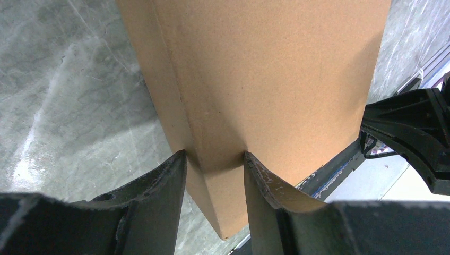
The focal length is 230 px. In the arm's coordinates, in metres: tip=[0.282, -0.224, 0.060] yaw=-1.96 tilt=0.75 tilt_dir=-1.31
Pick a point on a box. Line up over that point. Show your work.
Box: at (276, 69)
Spot straight below the gripper: (215, 155)
Gap right in the image ≈ 0.035 m
Gap up in the image ≈ 0.053 m
Image right, in the arm's axes = (cos(yaw), sin(yaw)) = (cos(-1.96), sin(-1.96)) = (-0.379, -0.925)
Image up, in the arm's axes = (-sin(yaw), cos(yaw)) = (0.925, -0.379)
Move = gap right * image right + gap up * image up = 0.035 * (-0.379, -0.925) + 0.053 * (0.925, -0.379) = (0.036, -0.052) m
New position = tip + move = (0.282, -0.224) + (0.036, -0.052) = (0.318, -0.276) m
Distance to move = sqrt(0.036^2 + (-0.052)^2) = 0.063 m
Lined up already (within 0.02 m)? 0.063 >= 0.02, so no
